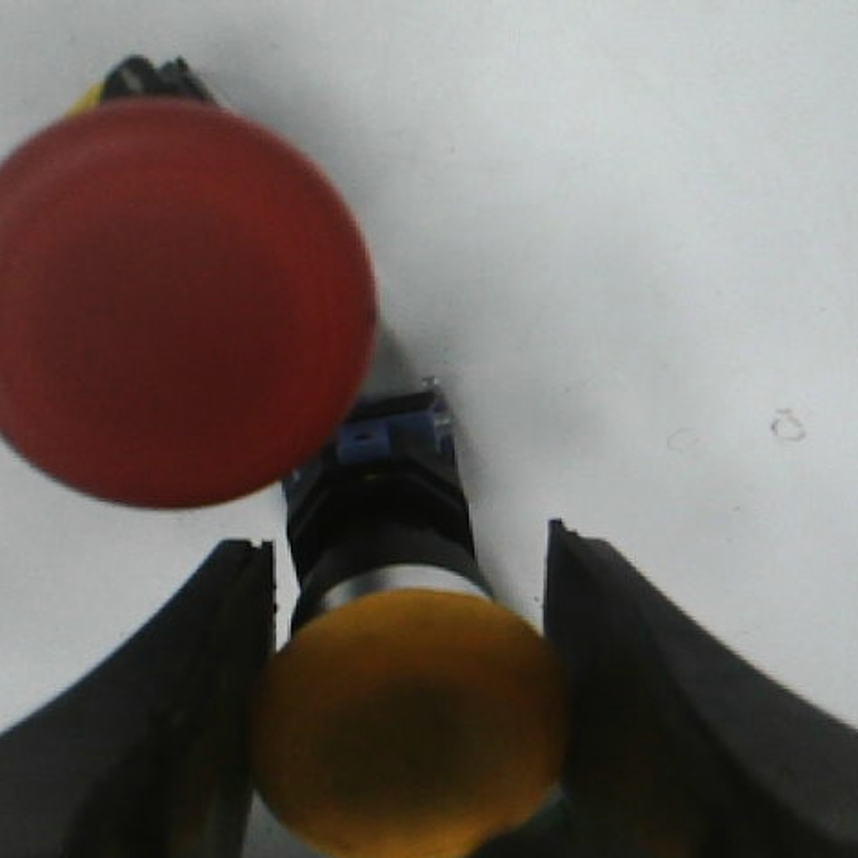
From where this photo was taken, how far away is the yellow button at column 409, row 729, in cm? The yellow button at column 409, row 729 is at a depth of 9.9 centimeters.
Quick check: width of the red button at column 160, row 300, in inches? The true width of the red button at column 160, row 300 is 1.5 inches.
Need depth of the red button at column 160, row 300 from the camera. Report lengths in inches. The depth of the red button at column 160, row 300 is 3.1 inches.
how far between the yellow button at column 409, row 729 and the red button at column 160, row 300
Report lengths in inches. Taking depth into account, the yellow button at column 409, row 729 and the red button at column 160, row 300 are 2.1 inches apart.
